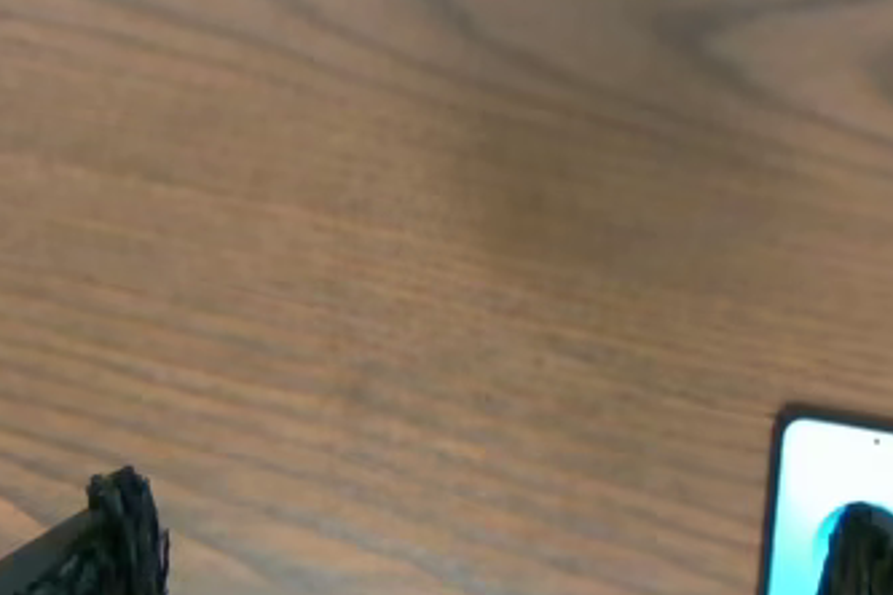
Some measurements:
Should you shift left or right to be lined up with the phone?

right

